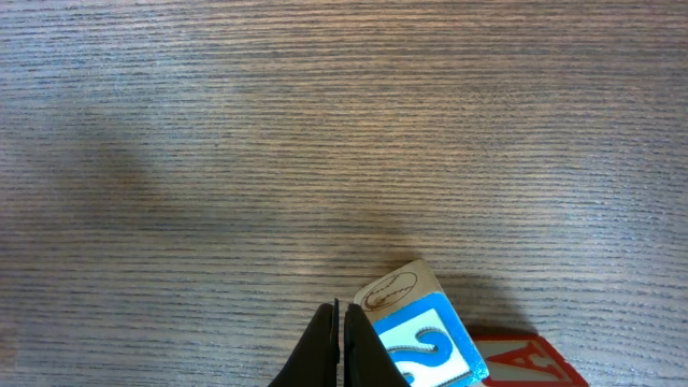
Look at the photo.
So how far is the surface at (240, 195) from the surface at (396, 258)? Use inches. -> about 2.4 in
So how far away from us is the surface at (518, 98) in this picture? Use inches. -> about 4.6 in
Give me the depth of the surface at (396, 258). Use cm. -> about 12.5 cm
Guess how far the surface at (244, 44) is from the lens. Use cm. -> about 12.1 cm
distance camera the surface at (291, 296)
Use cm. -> about 13.0 cm
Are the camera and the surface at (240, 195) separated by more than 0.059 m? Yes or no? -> yes
